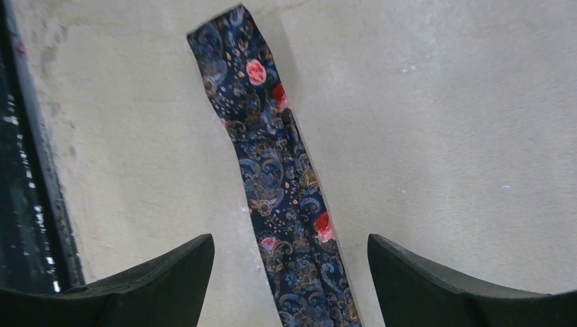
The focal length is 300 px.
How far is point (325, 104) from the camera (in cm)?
18.6
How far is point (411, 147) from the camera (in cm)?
17.8
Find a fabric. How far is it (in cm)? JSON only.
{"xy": [245, 92], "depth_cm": 15.9}
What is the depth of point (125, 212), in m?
0.21
